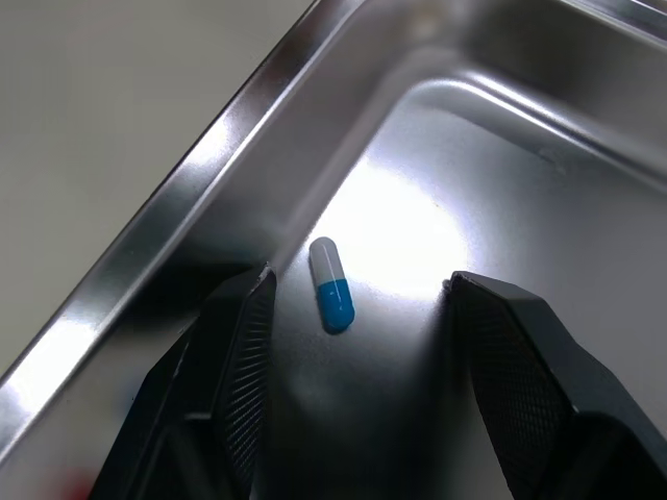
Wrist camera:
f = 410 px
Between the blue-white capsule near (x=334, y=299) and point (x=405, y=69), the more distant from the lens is point (x=405, y=69).
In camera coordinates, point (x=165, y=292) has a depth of 8.0 centimeters.
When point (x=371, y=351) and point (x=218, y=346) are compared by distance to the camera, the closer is point (x=218, y=346).
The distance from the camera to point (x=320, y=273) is 10.0 centimeters.
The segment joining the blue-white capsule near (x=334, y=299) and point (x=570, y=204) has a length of 7.6 centimeters.
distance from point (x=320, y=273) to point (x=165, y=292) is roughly 3.6 centimeters
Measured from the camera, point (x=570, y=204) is 11.6 centimeters away.
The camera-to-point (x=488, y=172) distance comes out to 11.6 centimeters.
